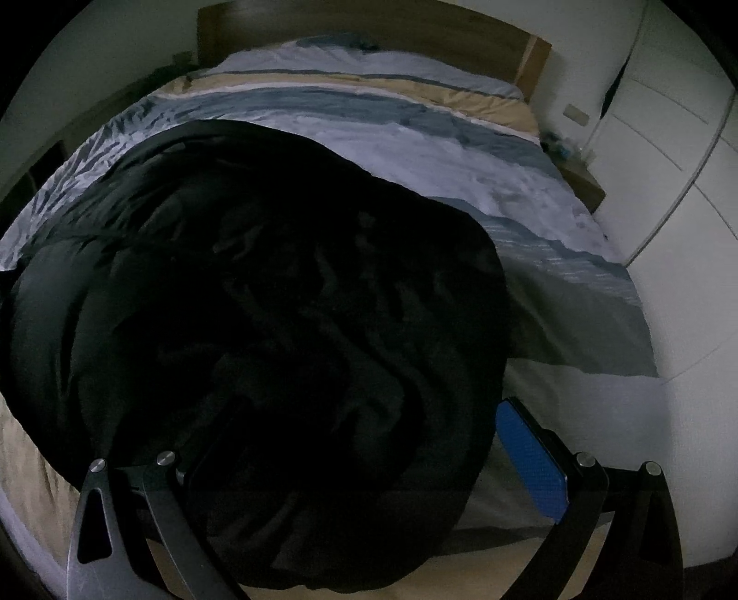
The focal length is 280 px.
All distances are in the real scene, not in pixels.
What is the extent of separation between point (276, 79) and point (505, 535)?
1350 millimetres

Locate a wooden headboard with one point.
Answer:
[369,33]

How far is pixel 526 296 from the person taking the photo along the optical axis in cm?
33.6

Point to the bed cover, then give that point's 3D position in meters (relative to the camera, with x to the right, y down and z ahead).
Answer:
(507, 184), at (0.283, -0.282, 0.521)

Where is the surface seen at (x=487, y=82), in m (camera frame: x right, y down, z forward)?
(0.483, -1.008, 0.851)

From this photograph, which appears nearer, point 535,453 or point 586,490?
point 586,490

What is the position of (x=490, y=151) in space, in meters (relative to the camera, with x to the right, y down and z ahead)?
(0.304, -0.437, 0.626)

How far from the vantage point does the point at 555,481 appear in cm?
6.1

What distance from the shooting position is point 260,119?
53.6 cm

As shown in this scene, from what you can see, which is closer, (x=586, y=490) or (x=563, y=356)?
(x=586, y=490)

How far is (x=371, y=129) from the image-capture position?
21.97 inches

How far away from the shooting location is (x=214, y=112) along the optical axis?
562 mm

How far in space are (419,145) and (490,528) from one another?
0.659 meters

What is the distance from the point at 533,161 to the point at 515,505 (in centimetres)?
86.9

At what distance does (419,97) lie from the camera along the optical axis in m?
0.815

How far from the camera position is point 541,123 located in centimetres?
112.4

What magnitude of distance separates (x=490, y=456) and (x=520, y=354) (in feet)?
0.394

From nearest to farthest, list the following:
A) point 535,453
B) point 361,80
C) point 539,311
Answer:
point 535,453, point 539,311, point 361,80

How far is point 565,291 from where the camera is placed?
36.1 centimetres

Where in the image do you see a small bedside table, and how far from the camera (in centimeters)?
(581, 180), 103.6 centimeters
